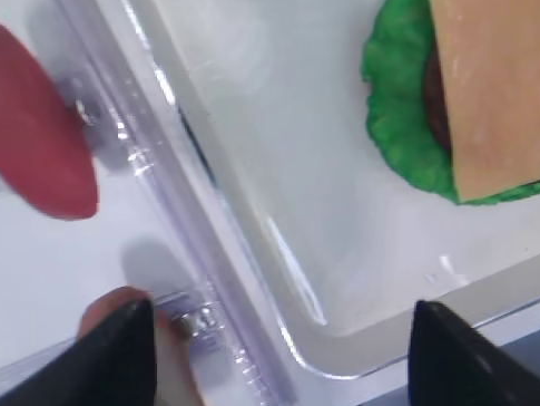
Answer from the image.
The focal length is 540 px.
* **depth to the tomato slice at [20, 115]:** 18 cm
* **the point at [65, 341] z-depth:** 28 cm
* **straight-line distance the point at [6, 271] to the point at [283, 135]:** 15 cm
